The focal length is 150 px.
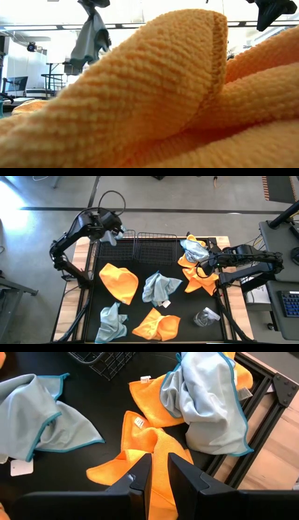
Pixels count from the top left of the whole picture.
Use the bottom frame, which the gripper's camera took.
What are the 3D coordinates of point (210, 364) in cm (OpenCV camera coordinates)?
(12.3, -14.4, 30.4)

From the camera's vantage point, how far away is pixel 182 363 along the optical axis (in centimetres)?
31.0

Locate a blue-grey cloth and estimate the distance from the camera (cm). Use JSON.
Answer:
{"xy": [205, 394], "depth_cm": 26.6}

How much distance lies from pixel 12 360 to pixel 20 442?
26.8 cm

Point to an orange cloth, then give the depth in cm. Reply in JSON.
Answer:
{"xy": [154, 445], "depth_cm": 30.2}

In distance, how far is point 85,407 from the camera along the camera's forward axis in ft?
1.151

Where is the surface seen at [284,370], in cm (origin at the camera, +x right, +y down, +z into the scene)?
(32.8, -15.7, 36.5)

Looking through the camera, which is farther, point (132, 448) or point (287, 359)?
point (287, 359)

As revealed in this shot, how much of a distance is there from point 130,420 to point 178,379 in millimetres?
132

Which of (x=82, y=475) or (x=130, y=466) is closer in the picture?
(x=130, y=466)

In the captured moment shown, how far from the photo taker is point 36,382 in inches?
8.65

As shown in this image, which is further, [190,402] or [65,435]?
[65,435]

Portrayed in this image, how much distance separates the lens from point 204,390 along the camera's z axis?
0.271 metres

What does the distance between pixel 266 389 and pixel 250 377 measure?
49 mm

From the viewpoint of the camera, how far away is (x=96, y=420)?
34.8 cm

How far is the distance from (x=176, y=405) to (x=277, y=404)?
0.237 metres

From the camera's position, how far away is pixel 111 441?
34.3cm

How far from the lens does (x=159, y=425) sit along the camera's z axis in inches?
13.18

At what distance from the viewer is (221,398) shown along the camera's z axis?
29.7 centimetres
